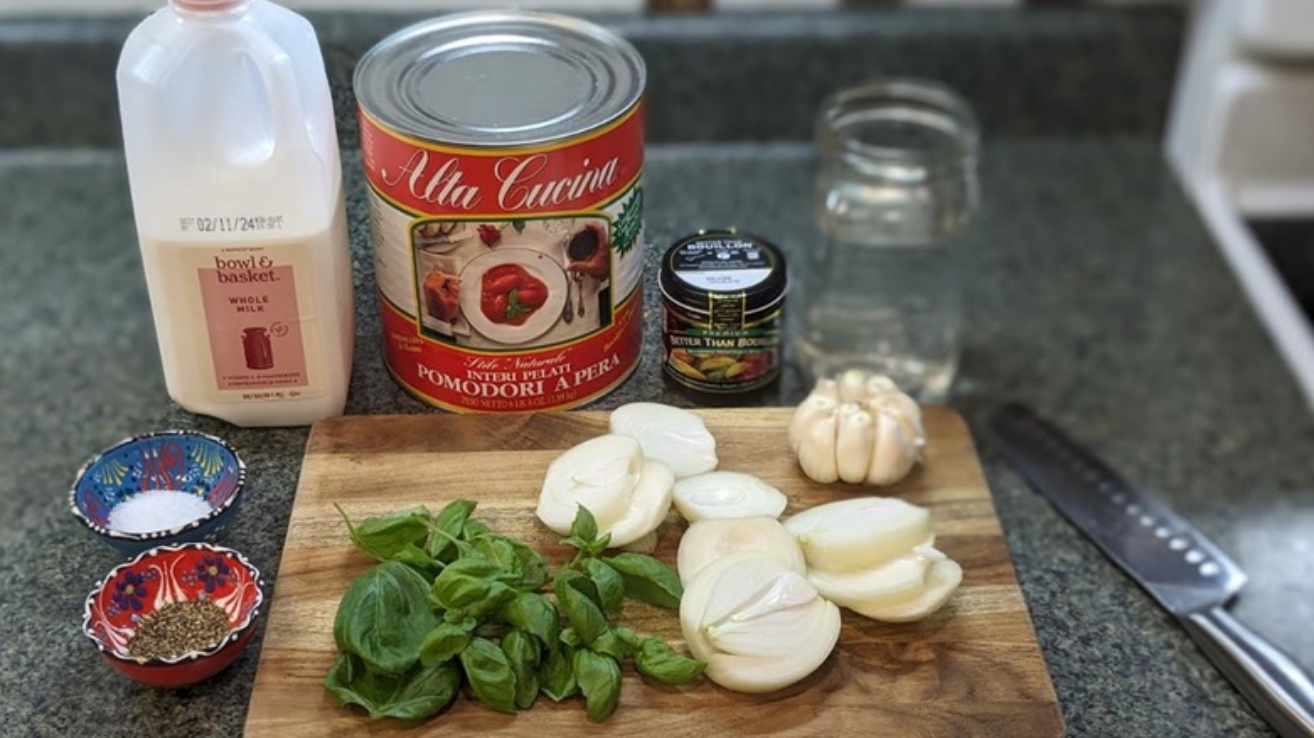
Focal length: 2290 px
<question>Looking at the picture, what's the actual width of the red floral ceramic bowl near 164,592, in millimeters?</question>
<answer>86 mm</answer>
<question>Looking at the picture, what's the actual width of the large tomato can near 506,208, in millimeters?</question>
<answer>133 mm</answer>
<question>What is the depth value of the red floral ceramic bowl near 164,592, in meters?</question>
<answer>1.078 m</answer>
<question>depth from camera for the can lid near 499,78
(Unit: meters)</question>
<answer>1.147 m</answer>
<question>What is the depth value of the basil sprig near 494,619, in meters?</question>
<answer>1.060 m</answer>
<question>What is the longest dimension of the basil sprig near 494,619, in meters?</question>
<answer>0.168 m</answer>
